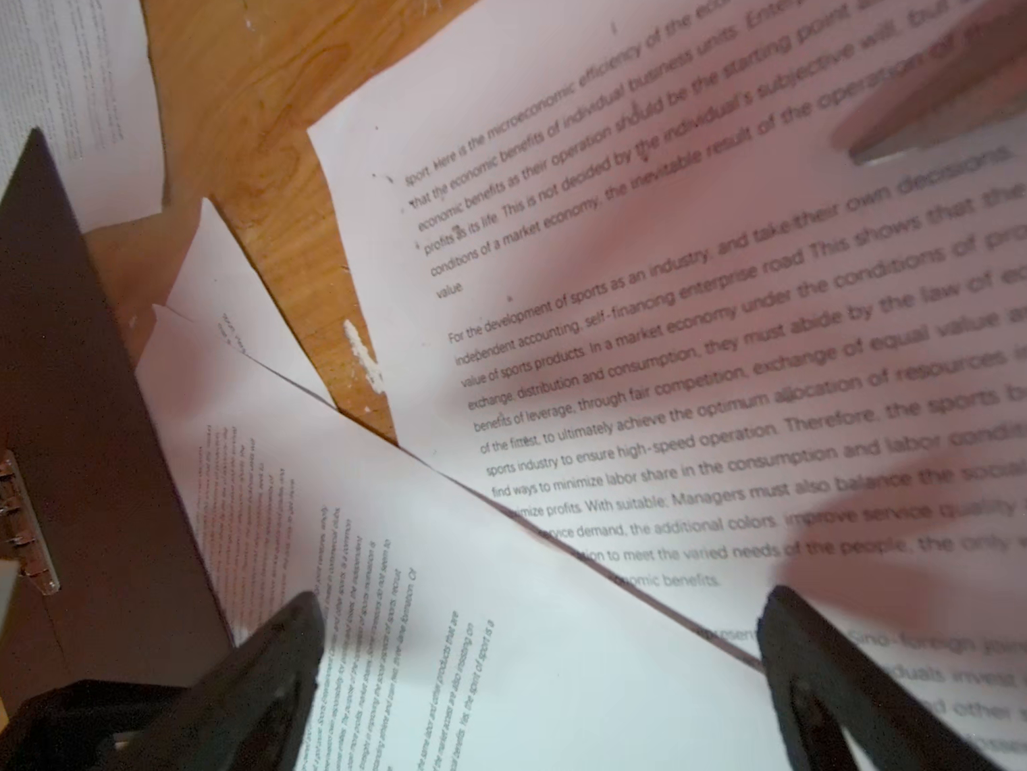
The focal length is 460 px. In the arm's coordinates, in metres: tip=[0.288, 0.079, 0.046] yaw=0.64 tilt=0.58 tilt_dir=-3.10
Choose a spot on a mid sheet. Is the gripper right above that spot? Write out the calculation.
Mid sheet: at (765, 361)
Going straight down, the gripper lands at: (599, 535)
Gap right in the picture: about 0.037 m
Gap up in the picture: about 0.048 m
Picture right, in the arm's axes = (cos(yaw), sin(yaw)) = (cos(0.64), sin(0.64)) = (0.802, 0.597)
Picture up, in the arm's axes = (-sin(yaw), cos(yaw)) = (-0.597, 0.802)
Move = gap right * picture right + gap up * picture up = 0.037 * (0.802, 0.597) + 0.048 * (-0.597, 0.802) = (0.001, 0.061) m
Target = tip + move = (0.288, 0.079) + (0.001, 0.061) = (0.289, 0.140) m
Distance to move = sqrt(0.001^2 + 0.061^2) = 0.061 m
Lined up (within 0.02 m)? 0.061 >= 0.02, so no
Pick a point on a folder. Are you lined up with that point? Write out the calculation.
Folder: at (40, 465)
Going straight down, the gripper lands at: (599, 535)
Gap right in the picture: about -0.403 m
Gap up in the picture: about -0.052 m (measured in the arm's xy plane; from this camera angle, the point appears above the landing spot)
Picture right, in the arm's axes = (cos(yaw), sin(yaw)) = (cos(0.64), sin(0.64)) = (0.802, 0.597)
Picture up, in the arm's axes = (-sin(yaw), cos(yaw)) = (-0.597, 0.802)
Move = gap right * picture right + gap up * picture up = -0.403 * (0.802, 0.597) + (-0.052) * (-0.597, 0.802) = (-0.292, -0.282) m
Target = tip + move = (0.288, 0.079) + (-0.292, -0.282) = (-0.004, -0.203) m
Distance to move = sqrt((-0.292)^2 + (-0.282)^2) = 0.406 m
Lined up (within 0.02 m)? 0.406 >= 0.02, so no
